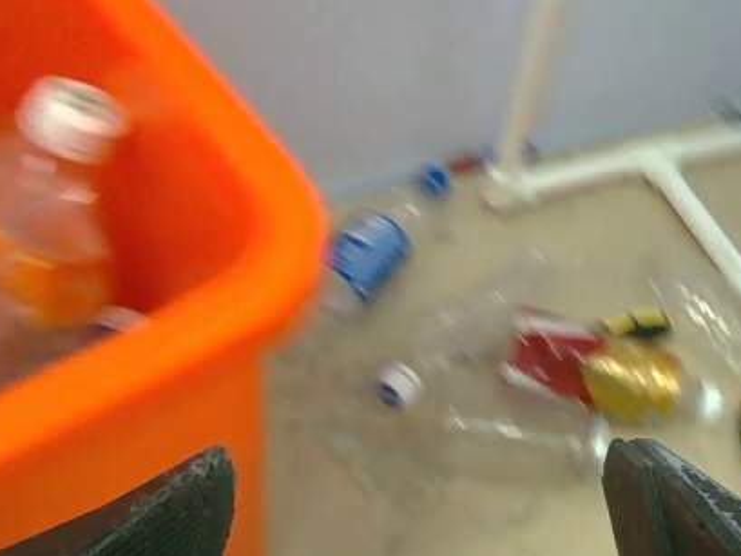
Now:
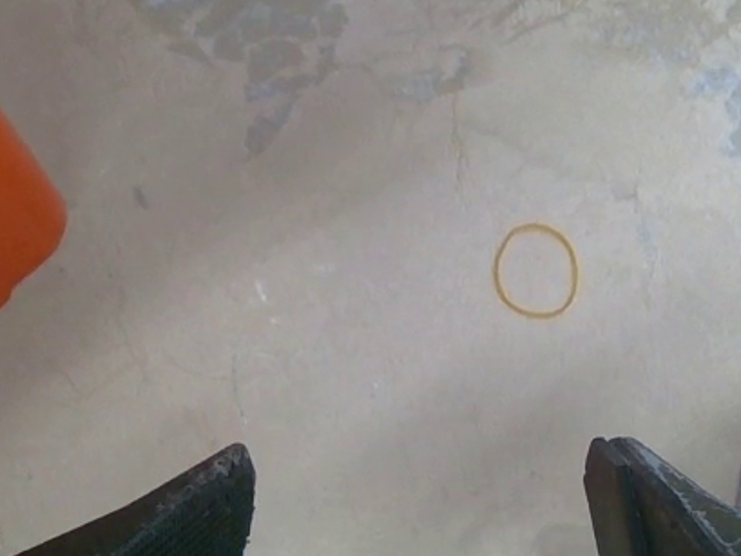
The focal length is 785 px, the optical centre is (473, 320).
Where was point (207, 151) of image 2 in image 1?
[359, 553]
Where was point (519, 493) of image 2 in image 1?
out of view
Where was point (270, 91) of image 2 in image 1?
[403, 515]
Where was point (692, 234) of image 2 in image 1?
out of view
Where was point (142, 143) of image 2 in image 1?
[319, 543]
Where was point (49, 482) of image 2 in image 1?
out of view
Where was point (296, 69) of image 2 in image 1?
[420, 502]
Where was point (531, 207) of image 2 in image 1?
out of view
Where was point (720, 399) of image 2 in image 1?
out of view
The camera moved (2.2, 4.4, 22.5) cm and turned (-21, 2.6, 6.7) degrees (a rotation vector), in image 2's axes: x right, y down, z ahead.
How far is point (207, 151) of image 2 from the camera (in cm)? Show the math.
Same point in image 1: (359, 553)
Lens distortion: small
Without the rotation = (359, 553) rotated by (21, -2.6, -6.7) degrees = (338, 273)
Parallax in x = 338 − 207 = 131 px
Pixels from centre = 338 − 473 = -135 px
Depth = (focal length × move right − pixels from centre × move ahead) / parallax = (785 × 2.2 − (-135) × 22.5) / 131 = (1727 − (-3037.5)) / 131 = 4764.5 / 131 = 36.4 cm
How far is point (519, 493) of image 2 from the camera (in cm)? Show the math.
Same point in image 1: out of view, so can't triangulate
Depth by eye ≈ 34.2 cm
